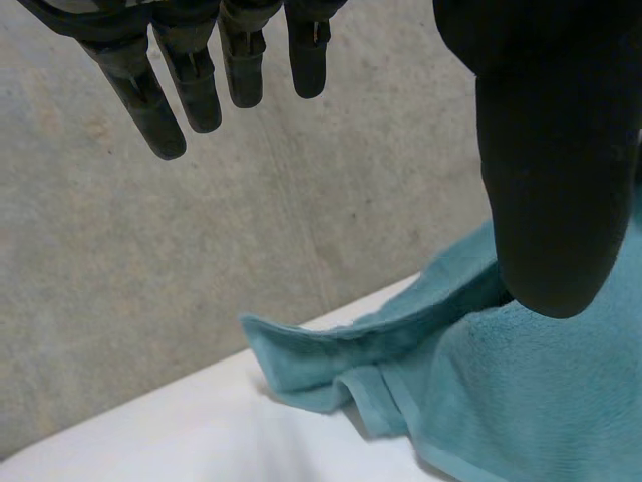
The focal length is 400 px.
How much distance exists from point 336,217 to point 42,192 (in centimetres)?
45.5

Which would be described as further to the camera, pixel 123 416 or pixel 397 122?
pixel 397 122

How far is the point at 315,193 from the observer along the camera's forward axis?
2.282ft

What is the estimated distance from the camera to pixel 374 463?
36.2cm

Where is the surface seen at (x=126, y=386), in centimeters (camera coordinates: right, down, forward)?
(-31.3, 22.7, 62.7)

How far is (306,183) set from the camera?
68.8cm

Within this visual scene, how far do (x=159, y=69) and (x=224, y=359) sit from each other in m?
0.473

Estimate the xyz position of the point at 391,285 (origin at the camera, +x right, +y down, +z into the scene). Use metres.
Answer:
(0.134, 0.079, 0.759)

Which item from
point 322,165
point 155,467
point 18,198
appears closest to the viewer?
point 155,467

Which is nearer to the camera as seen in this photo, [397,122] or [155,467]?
[155,467]

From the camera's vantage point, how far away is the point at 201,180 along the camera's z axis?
24.79 inches

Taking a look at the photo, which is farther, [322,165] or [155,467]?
[322,165]

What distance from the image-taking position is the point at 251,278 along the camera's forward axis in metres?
0.675

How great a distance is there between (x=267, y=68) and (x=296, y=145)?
0.131m

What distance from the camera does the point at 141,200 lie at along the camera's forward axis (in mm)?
604

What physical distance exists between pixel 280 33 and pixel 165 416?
615 millimetres

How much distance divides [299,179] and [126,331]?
37.3cm

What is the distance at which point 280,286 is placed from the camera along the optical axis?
693 mm

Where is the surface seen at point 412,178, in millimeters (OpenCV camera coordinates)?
(174, -127, 756)

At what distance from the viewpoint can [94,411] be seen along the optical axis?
0.615 metres

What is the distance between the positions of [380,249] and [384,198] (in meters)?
0.097

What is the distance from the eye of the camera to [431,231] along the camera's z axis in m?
0.783

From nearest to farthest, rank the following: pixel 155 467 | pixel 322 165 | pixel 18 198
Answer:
pixel 155 467
pixel 18 198
pixel 322 165
